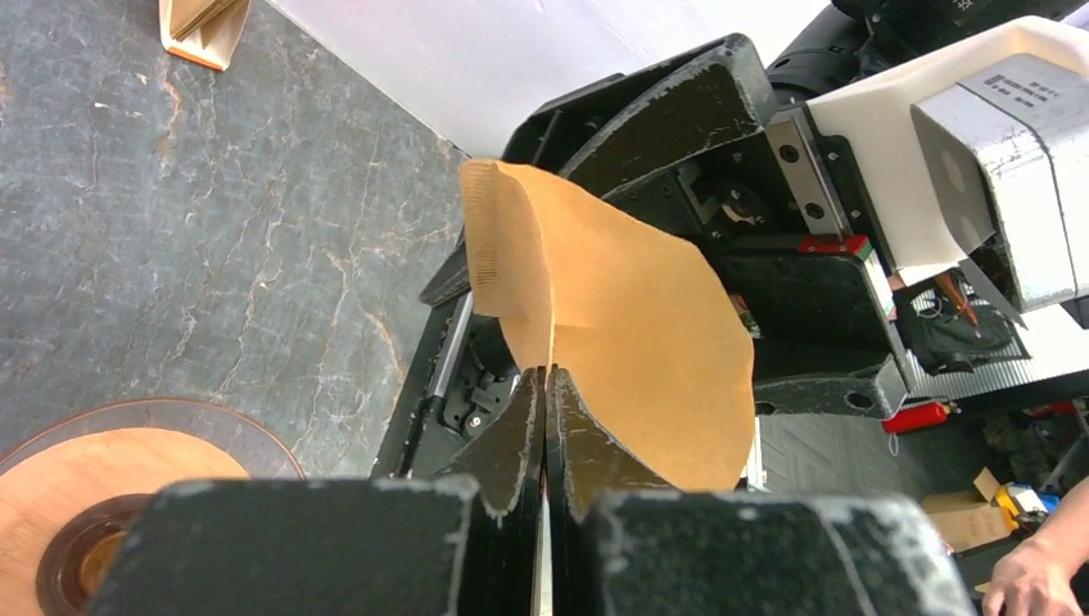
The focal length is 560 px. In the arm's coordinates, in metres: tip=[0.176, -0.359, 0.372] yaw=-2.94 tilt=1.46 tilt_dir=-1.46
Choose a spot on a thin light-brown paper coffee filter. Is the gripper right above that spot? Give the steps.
Thin light-brown paper coffee filter: pixel (602, 294)
Where the gripper would land: (222, 544)
Offset right in the image ≈ 0.009 m
Offset up in the image ≈ 0.023 m
Image right, in the arm's axes = (cos(yaw), sin(yaw)) = (cos(-2.94), sin(-2.94)) = (-0.980, -0.200)
Image up, in the arm's axes = (-sin(yaw), cos(yaw)) = (0.200, -0.980)
Move = offset right × image right + offset up × image up = 0.009 × (-0.980, -0.200) + 0.023 × (0.200, -0.980) = (-0.004, -0.024) m
Target = tip + move = (0.176, -0.359) + (-0.004, -0.024) = (0.172, -0.383) m
Distance to move = √((-0.004)² + (-0.024)²) = 0.024 m
Lined up (within 0.02 m)? 0.024 ≥ 0.02, so no
